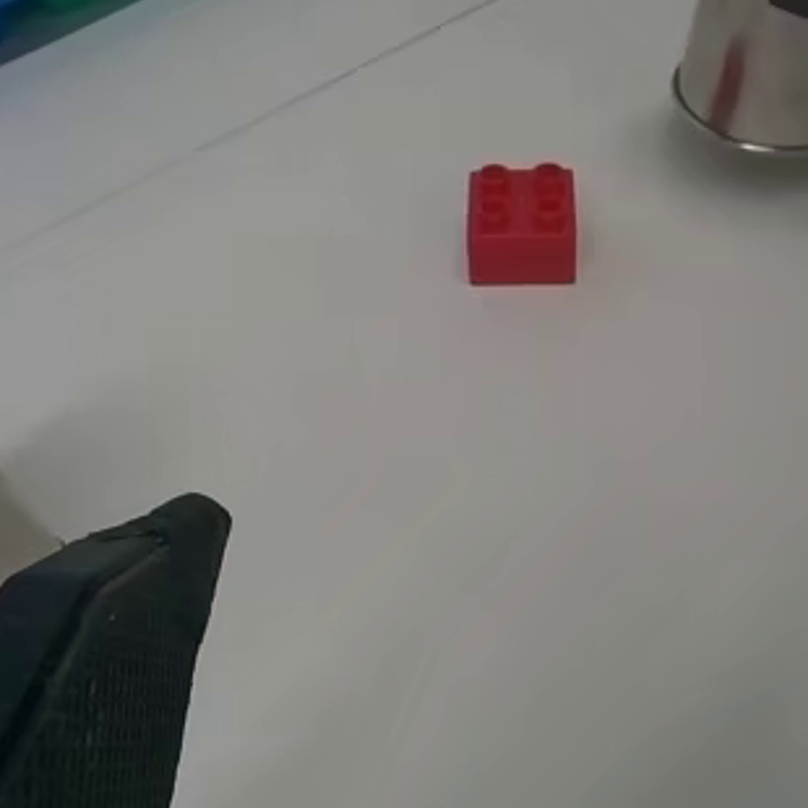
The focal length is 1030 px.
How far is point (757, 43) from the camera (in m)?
0.284
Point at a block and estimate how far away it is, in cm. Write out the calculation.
Position in the image: (522, 225)
Edges: (467, 224), (577, 224)
Size in pixels = 577 − 467 = 110 px
Real size ≈ 3.1 cm
Distance = focal length × real size / size in pixels = 1030 × 3.1 / 110 = 29.0 cm
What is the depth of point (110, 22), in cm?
40.6
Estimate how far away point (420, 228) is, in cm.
31.8
